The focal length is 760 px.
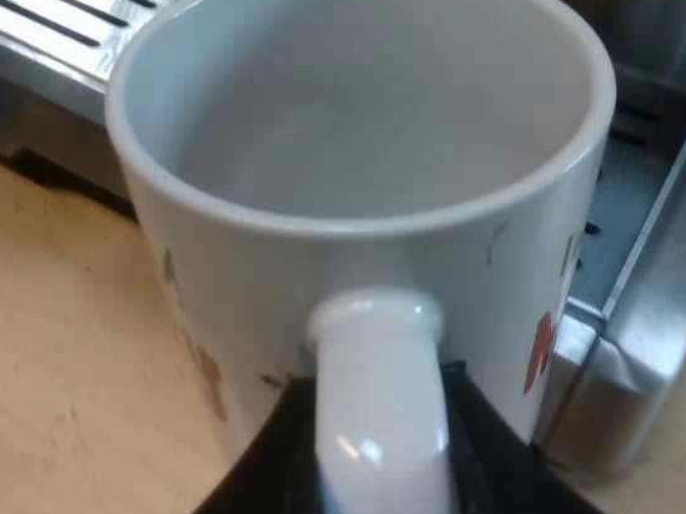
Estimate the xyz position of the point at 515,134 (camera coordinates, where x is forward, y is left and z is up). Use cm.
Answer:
(15.3, -3.5, 2.5)

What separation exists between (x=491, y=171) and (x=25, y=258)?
208mm

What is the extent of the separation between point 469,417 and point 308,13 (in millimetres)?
97

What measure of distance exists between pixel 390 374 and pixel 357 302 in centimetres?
1.5

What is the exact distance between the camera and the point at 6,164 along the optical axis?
0.335 metres

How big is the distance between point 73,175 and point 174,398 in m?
0.122

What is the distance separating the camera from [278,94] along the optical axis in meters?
0.165

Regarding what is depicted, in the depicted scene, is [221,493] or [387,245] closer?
[221,493]

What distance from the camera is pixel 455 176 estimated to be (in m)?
0.172

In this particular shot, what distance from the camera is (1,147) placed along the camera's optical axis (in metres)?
0.314

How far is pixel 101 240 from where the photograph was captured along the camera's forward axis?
0.309m

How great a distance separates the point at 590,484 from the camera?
0.812 ft

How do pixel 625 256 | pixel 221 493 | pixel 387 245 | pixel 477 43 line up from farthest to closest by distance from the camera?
pixel 625 256, pixel 477 43, pixel 387 245, pixel 221 493

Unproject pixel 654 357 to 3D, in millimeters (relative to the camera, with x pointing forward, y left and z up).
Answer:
(216, -88, -29)

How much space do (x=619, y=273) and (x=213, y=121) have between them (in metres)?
0.139

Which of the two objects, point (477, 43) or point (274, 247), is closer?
point (274, 247)

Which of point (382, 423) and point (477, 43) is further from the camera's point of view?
point (477, 43)

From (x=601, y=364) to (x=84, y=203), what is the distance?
0.216 meters

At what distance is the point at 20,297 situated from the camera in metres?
0.289

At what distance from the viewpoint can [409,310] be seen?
0.104 m

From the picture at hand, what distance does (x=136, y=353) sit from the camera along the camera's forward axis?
27.5 cm

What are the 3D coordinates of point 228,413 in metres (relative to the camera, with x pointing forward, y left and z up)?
(0.147, 0.022, -0.030)

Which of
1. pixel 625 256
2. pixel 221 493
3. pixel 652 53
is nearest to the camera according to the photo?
pixel 221 493
